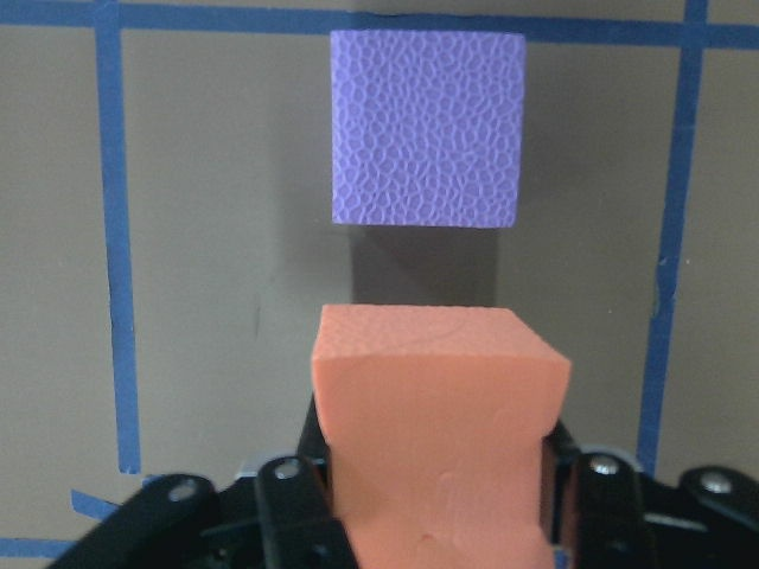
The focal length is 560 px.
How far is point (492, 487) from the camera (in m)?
0.13
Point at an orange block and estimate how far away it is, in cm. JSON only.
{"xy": [439, 397], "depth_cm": 12.8}
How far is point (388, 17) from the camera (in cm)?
22.7
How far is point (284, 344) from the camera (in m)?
0.25
